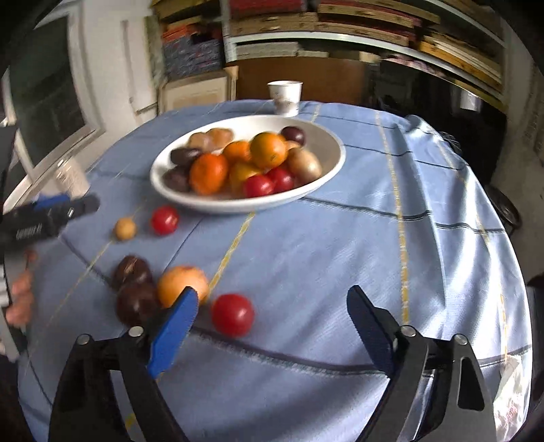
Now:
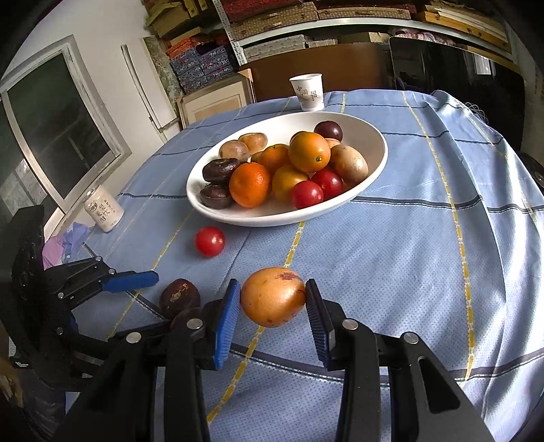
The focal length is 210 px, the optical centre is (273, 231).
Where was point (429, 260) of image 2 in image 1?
[368, 261]
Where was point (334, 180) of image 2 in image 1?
[286, 178]
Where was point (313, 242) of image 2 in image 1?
[258, 233]
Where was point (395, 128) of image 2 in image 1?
[359, 142]
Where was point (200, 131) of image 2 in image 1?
[174, 119]
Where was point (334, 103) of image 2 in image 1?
[307, 111]
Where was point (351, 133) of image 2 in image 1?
[313, 140]
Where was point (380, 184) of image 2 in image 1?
[332, 189]
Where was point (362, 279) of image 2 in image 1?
[299, 270]
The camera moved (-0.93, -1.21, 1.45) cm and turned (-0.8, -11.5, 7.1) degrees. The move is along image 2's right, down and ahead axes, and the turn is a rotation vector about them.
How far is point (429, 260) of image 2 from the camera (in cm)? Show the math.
Match in image 1: (368, 261)
Lens distortion: too large to triangulate
Depth ≈ 13.6 cm
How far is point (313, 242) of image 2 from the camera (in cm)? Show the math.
Match in image 1: (258, 233)
Lens distortion: small
Corrected for the turn = (258, 233) rotated by (0.8, 11.5, -7.1) degrees = (300, 229)
Disparity in x = 300 - 313 = -13 px
Pixels from centre = 300 - 273 = 27 px
Depth = (focal length × move right - pixels from centre × move ahead) / disparity = (210 × (-0.93) - 27 × 1.45) / (-13) = (-195.3 - 39.15) / (-13) = -234.45 / (-13) = 18.0 cm
